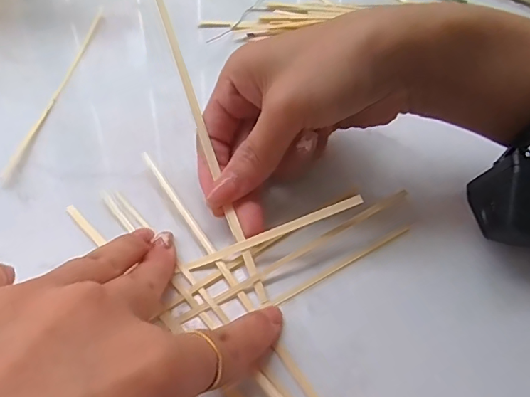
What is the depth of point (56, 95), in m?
0.30
